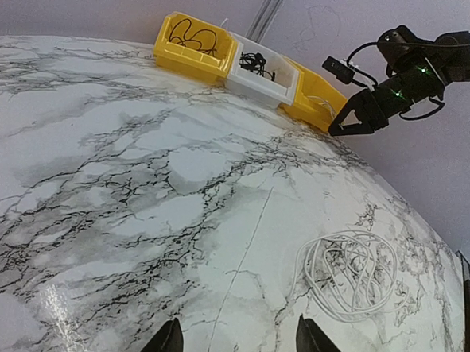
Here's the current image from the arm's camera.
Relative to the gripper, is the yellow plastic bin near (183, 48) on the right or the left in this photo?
Left

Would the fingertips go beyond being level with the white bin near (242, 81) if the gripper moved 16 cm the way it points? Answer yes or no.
No

